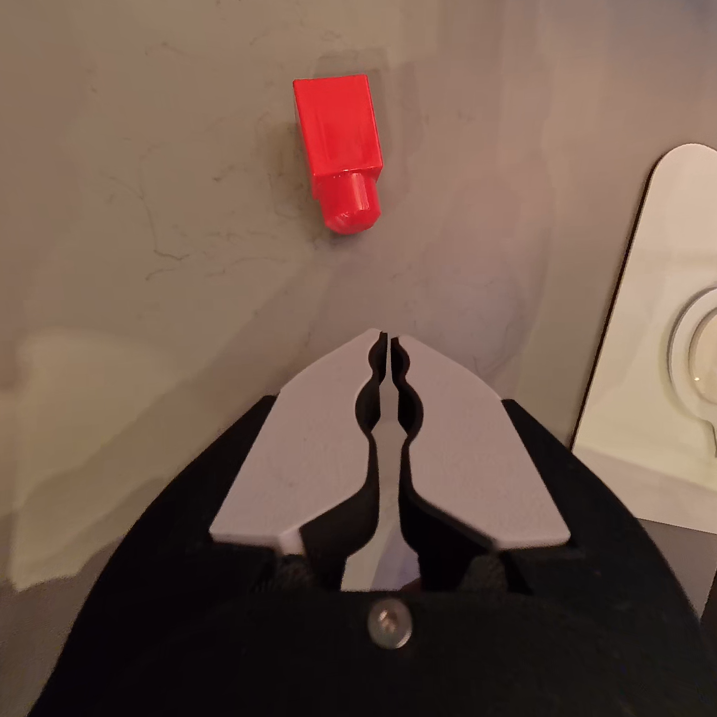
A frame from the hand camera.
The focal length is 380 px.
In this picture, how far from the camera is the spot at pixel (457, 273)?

roughly 20.2 cm

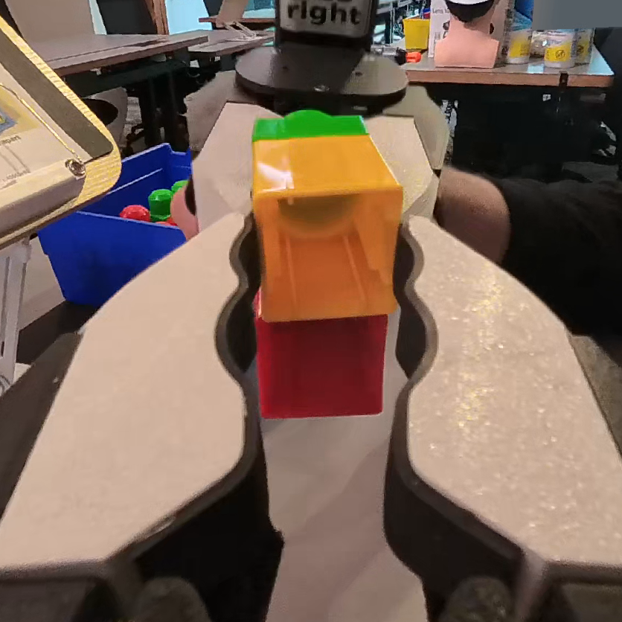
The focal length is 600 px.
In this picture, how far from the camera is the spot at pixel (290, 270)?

roughly 12.9 cm

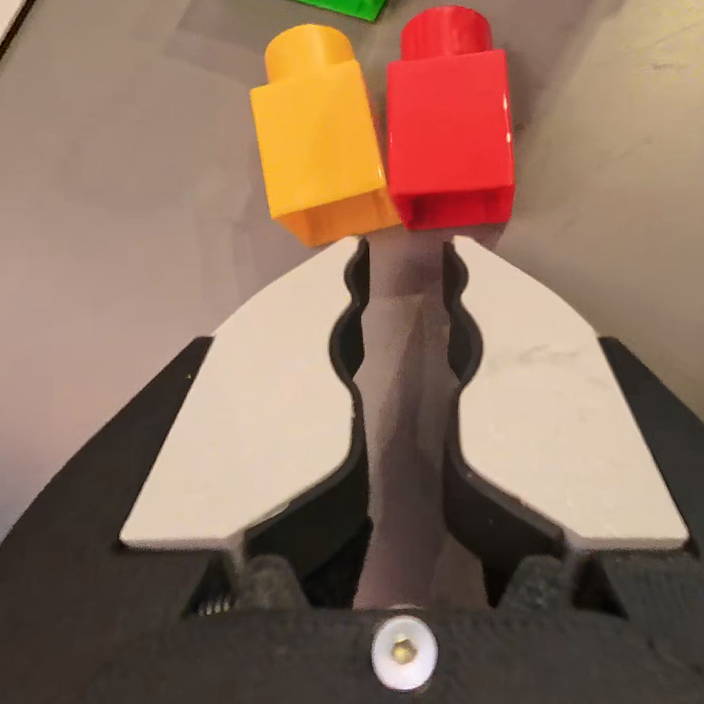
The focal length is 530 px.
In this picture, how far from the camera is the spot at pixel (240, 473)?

roughly 7.4 cm

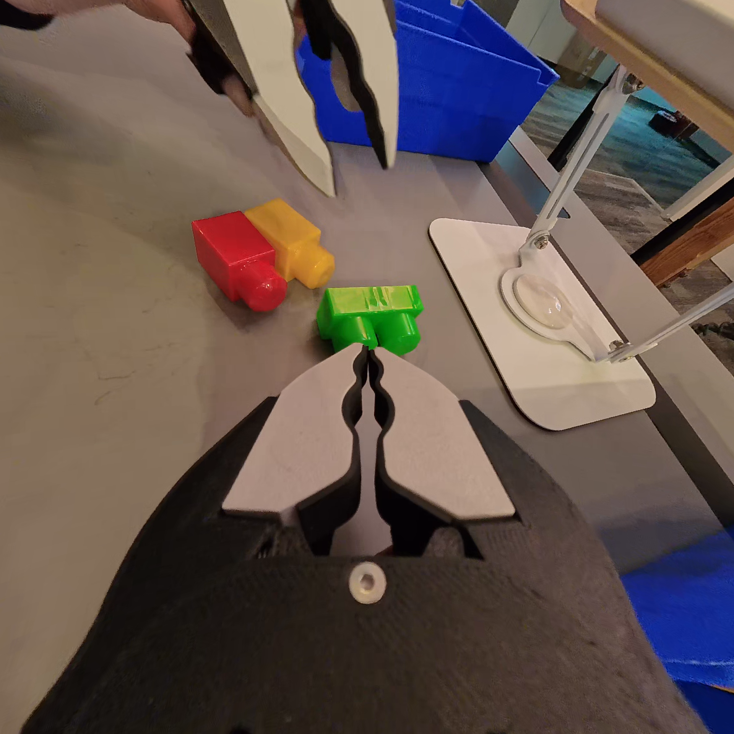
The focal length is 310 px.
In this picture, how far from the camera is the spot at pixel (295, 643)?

roughly 4.4 cm

